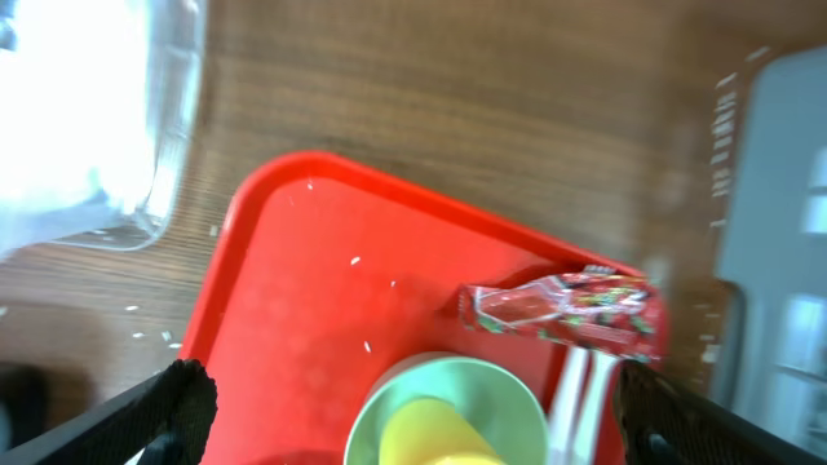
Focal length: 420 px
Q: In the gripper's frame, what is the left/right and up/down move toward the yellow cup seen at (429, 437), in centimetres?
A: 0.9 centimetres right and 11.8 centimetres down
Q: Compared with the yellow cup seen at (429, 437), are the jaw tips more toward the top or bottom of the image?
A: Top
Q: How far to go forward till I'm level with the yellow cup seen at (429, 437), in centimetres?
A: Approx. 7.7 centimetres
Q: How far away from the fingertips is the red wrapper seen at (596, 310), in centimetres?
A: Approx. 22.3 centimetres
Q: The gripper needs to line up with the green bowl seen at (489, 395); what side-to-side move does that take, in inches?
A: 1.9 inches right
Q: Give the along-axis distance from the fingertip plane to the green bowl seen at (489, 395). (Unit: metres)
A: Approx. 0.121 metres
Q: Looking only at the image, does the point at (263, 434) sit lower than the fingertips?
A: Yes
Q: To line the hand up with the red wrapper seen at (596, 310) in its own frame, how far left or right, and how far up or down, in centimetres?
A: 12.2 centimetres right and 9.7 centimetres down
